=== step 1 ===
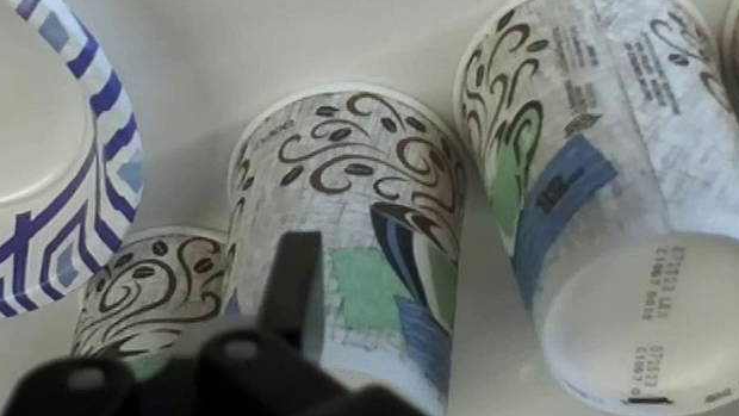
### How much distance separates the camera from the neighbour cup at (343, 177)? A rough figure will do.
27 centimetres.

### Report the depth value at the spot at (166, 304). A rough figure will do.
32 centimetres.

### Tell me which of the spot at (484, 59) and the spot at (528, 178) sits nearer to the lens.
The spot at (528, 178).

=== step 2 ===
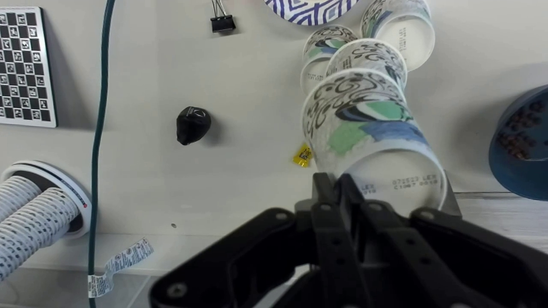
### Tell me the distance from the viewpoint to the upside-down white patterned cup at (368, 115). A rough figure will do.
18 centimetres.

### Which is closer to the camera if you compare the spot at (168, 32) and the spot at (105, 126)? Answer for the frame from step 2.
The spot at (168, 32).

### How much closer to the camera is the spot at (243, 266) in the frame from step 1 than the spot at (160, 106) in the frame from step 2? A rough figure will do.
32 centimetres.

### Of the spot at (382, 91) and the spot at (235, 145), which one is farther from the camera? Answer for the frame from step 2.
The spot at (235, 145).

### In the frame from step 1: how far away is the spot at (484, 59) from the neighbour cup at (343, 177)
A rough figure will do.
6 centimetres.

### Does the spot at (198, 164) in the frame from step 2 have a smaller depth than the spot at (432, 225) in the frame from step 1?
No.

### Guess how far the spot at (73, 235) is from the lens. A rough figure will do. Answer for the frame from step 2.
77 centimetres.

